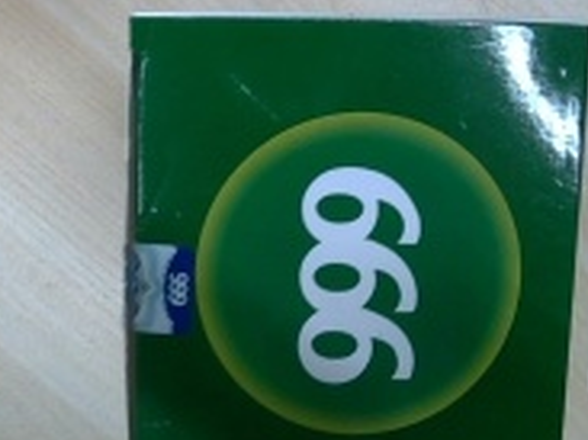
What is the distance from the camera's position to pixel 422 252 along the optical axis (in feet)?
0.383

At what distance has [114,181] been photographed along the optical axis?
188 millimetres

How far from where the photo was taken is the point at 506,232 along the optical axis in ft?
0.386

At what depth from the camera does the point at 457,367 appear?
12.0 cm

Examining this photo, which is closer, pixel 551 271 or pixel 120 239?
pixel 551 271

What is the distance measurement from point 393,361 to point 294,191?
3.3 centimetres

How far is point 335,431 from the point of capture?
0.119m

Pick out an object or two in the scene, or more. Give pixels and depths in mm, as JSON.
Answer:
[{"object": "green carton", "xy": [361, 271], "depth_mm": 116}]

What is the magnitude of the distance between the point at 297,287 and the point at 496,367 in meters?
0.036

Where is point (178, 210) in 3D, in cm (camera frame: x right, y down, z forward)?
(-1.9, -0.2, 11.3)

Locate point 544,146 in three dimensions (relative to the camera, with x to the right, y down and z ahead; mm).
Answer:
(40, -12, 117)

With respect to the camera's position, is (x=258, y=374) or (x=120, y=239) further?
(x=120, y=239)

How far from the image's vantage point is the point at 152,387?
11.6 centimetres

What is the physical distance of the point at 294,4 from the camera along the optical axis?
18.7cm

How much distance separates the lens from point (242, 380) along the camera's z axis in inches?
4.61

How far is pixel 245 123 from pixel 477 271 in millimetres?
45

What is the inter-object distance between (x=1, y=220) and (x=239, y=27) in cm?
10.8
